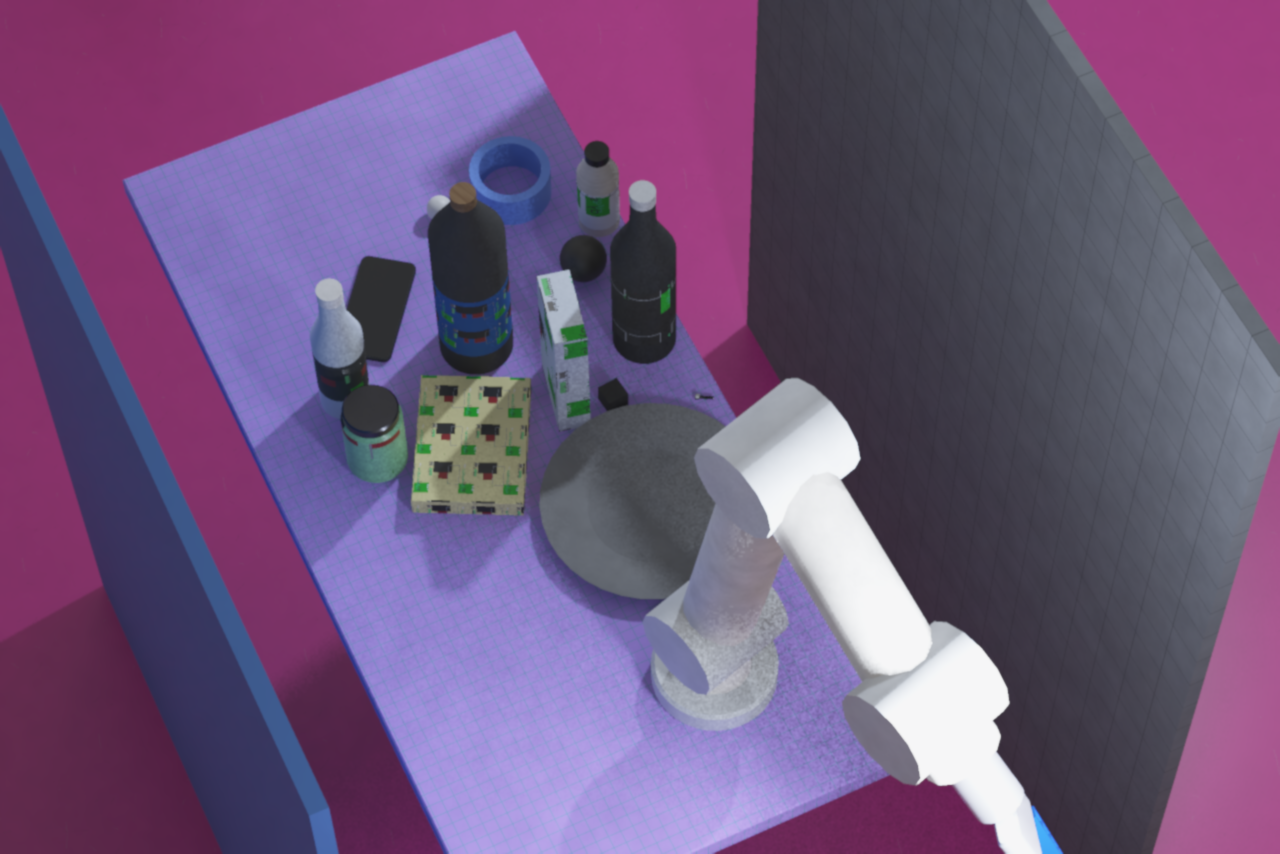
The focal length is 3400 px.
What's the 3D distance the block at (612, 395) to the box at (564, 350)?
~0.16 m.

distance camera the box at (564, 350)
~3.82 m.

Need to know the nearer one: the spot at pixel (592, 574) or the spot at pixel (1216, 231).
The spot at pixel (592, 574).

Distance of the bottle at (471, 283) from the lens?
~3.85 m.

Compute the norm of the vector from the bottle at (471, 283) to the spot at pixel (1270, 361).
~0.95 m.

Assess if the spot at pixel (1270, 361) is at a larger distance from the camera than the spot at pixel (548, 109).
No.

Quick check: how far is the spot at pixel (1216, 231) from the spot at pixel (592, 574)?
~1.73 m.

